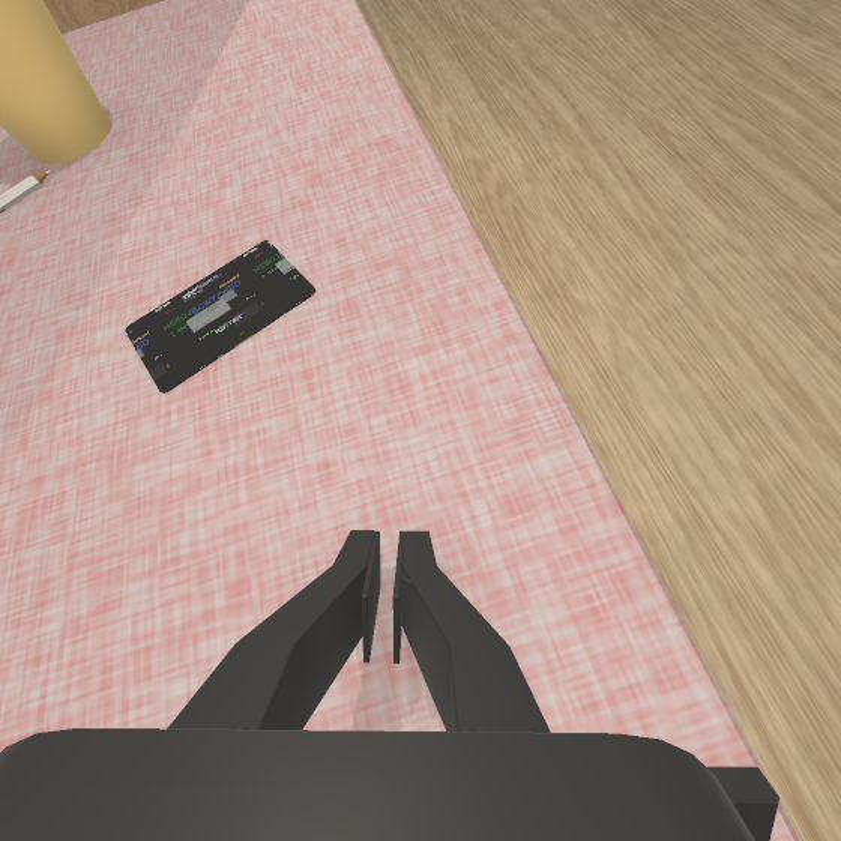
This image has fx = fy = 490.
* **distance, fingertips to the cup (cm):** 36.5
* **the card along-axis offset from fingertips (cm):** 10.2
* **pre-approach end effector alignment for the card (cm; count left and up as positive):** [9.1, 7.4]
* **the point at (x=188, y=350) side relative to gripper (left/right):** left
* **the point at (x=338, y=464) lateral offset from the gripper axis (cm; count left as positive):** 2.2
